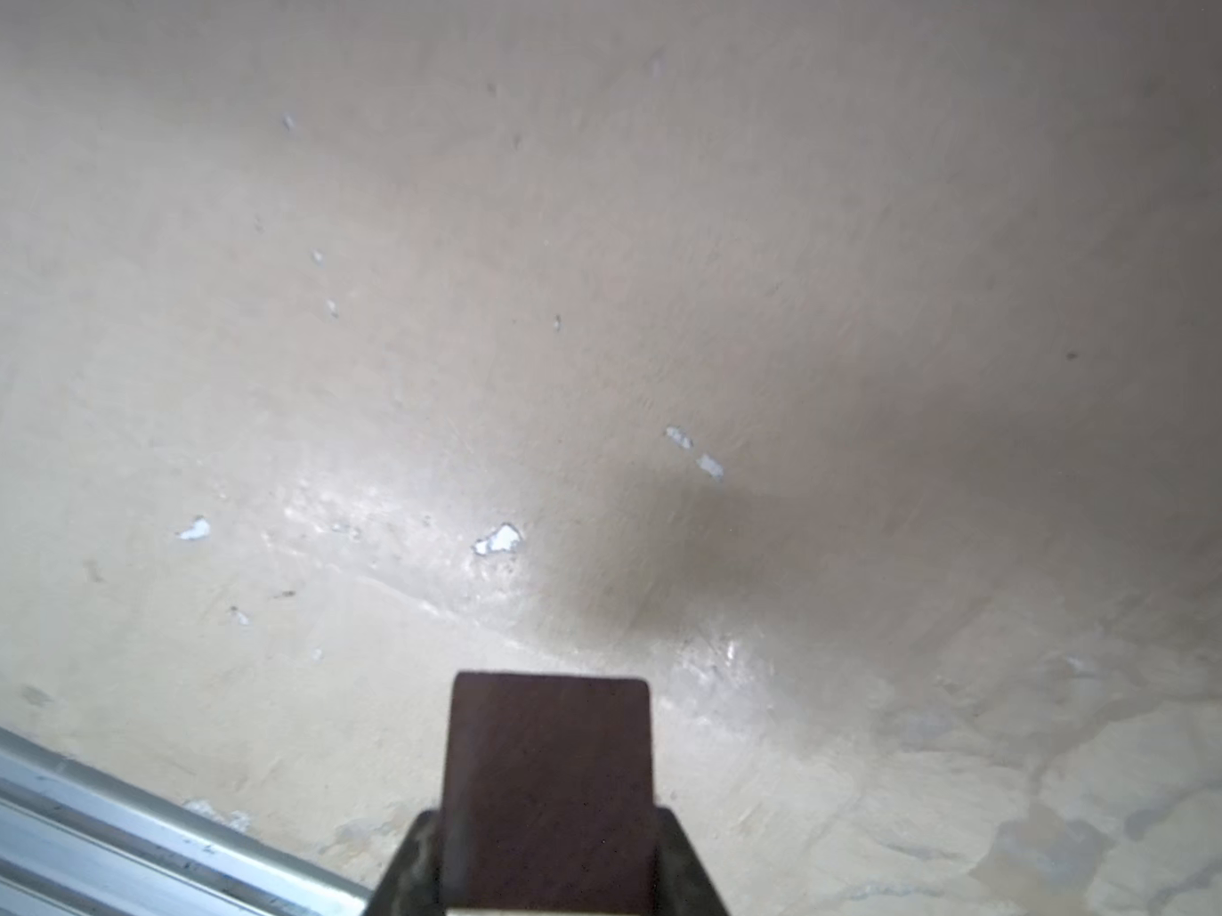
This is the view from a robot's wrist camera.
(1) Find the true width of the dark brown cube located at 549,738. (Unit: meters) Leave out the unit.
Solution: 0.03
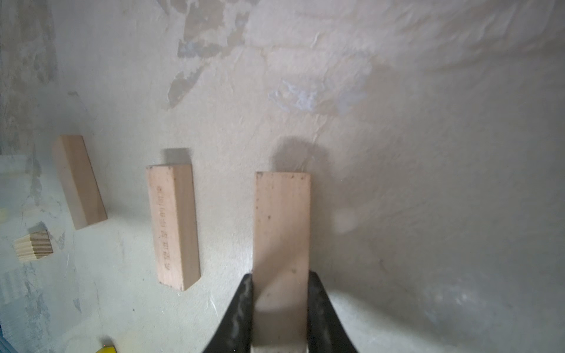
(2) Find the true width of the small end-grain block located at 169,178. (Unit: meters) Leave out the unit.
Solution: 0.03
